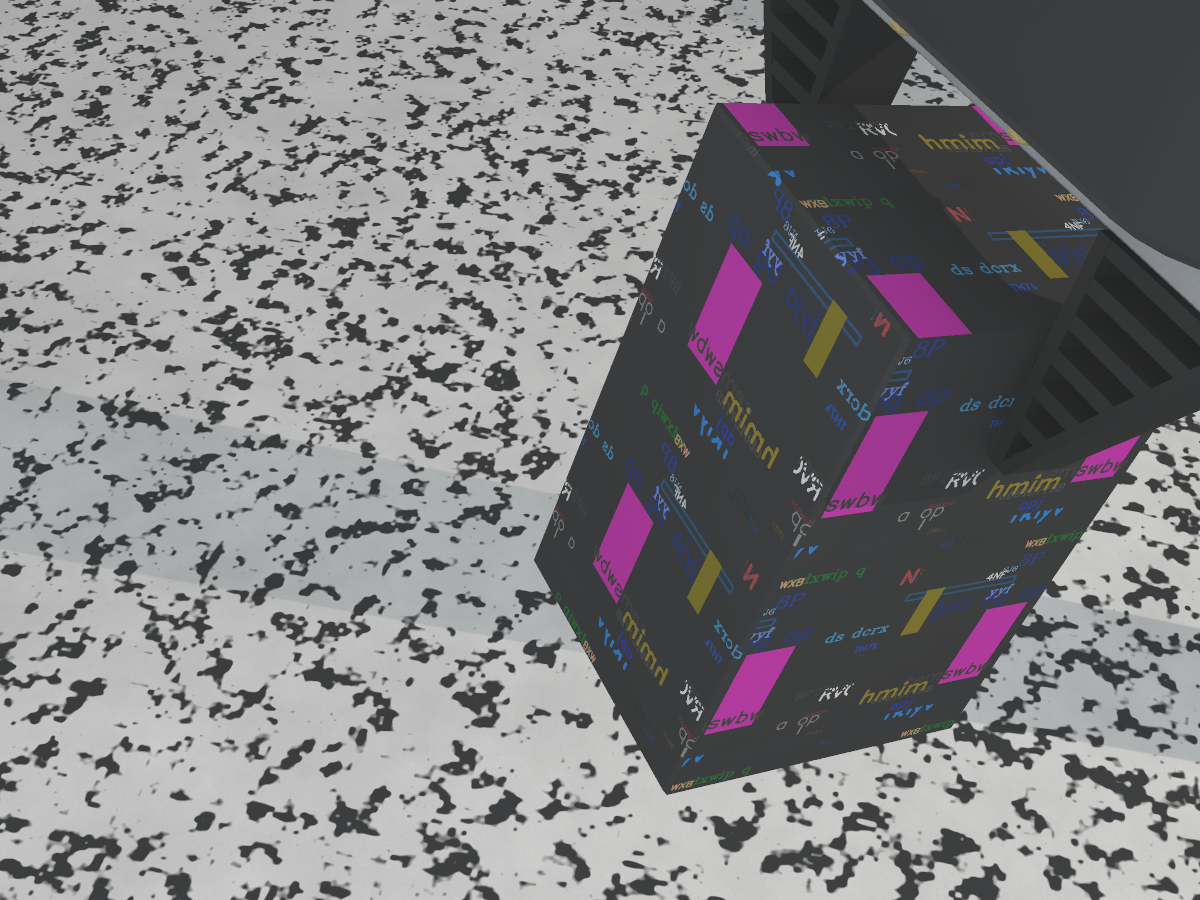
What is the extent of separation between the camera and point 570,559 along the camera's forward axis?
0.359 metres

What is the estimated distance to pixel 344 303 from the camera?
0.919 meters

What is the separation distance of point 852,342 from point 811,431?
1.9cm

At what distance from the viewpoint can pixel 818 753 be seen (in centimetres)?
35.4

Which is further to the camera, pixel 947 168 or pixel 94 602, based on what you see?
pixel 94 602

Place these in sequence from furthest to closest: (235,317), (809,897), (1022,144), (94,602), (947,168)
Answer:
(235,317)
(94,602)
(809,897)
(947,168)
(1022,144)

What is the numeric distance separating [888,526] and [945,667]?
2.49 inches

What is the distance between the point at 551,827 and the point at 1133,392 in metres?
0.453

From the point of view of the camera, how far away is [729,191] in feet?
0.981

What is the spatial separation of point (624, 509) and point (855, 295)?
3.29 inches

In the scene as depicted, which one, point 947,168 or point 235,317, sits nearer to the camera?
point 947,168

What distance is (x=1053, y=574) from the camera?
13.52 inches

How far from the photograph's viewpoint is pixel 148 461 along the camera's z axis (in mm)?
826

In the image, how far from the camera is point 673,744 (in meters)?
0.331

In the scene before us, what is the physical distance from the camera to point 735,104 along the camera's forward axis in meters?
0.303

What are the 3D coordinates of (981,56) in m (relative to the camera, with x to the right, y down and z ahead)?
(0.060, -0.062, 0.270)

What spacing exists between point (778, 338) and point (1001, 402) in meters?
0.039

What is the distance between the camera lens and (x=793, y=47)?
0.326 meters

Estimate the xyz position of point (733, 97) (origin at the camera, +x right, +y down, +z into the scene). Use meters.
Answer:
(0.084, -0.221, 1.077)

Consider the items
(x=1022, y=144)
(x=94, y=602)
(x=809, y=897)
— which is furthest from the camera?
(x=94, y=602)

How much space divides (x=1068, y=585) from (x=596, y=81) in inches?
18.97

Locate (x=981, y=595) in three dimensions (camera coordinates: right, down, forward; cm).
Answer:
(7.5, 2.9, 33.6)

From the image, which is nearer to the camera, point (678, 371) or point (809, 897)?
point (678, 371)
